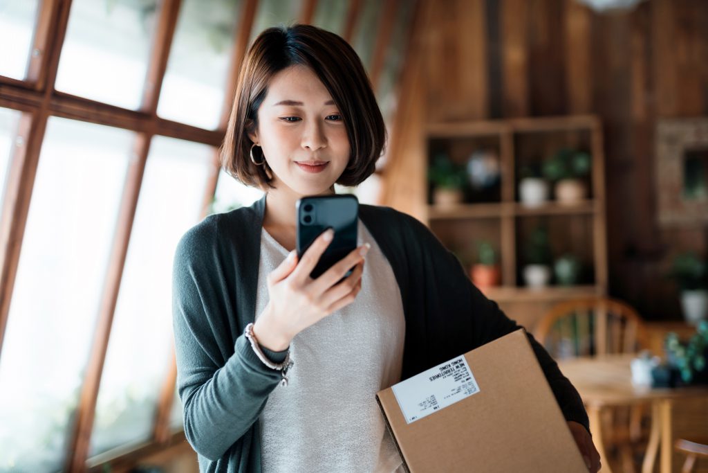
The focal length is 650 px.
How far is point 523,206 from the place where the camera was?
14.6 feet

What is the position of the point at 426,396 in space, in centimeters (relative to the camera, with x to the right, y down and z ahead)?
(11, 24, 98)

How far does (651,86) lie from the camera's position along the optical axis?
452cm

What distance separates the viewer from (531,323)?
180 inches

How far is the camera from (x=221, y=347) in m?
0.95

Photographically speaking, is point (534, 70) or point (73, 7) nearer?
point (73, 7)

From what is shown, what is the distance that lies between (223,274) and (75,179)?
150 centimetres

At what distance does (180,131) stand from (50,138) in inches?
23.7

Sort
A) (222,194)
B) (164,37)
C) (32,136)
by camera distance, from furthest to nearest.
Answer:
(222,194), (164,37), (32,136)

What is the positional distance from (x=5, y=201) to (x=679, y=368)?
2626 mm

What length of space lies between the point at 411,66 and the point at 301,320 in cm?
434

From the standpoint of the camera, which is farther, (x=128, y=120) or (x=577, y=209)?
(x=577, y=209)

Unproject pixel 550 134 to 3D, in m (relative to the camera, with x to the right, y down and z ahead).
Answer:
(1.41, -0.74, 4.65)

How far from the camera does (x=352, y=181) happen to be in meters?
1.17

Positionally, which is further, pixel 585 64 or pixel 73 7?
pixel 585 64

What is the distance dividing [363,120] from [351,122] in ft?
0.08

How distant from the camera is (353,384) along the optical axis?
3.26ft

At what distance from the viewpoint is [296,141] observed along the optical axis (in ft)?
3.22

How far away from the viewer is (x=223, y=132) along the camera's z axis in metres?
2.84

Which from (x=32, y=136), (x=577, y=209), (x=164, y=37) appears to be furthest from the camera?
(x=577, y=209)

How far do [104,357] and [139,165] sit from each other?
30.3 inches

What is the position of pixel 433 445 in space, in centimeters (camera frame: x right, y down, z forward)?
(12, 31, 97)

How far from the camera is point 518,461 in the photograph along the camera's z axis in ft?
3.20
